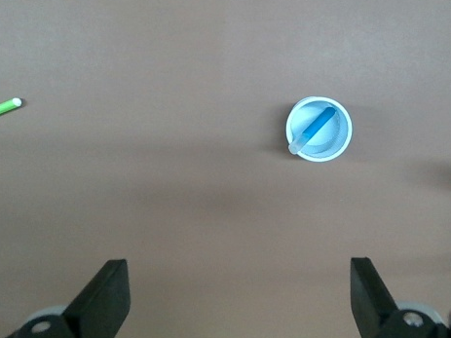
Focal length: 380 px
With respect to the fingers, the blue marker at x=297, y=144 is located on the right.
The distance between the lens and the blue marker at x=297, y=144 is 53 centimetres.
